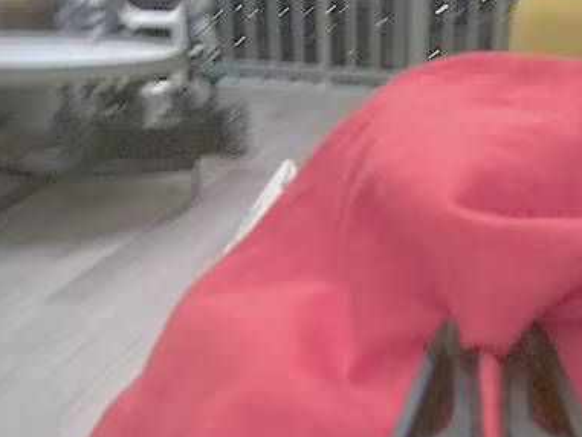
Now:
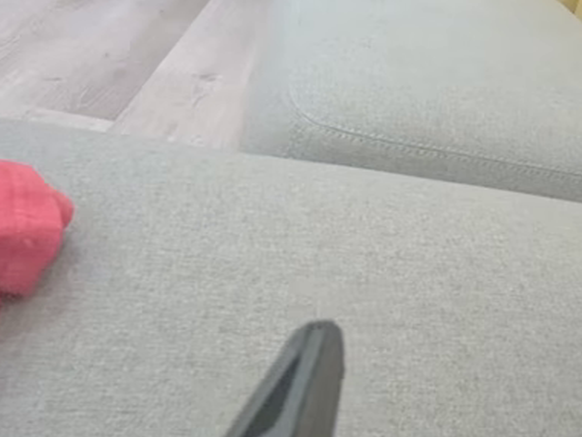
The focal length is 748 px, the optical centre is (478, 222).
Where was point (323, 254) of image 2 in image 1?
out of view
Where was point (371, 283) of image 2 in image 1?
out of view
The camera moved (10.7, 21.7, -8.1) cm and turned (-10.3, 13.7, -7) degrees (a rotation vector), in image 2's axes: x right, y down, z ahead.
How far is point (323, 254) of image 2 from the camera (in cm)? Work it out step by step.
Same point in image 1: out of view, so can't triangulate
Depth ≈ 37.9 cm
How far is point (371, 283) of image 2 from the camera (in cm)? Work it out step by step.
Same point in image 1: out of view, so can't triangulate
Depth ≈ 36.5 cm
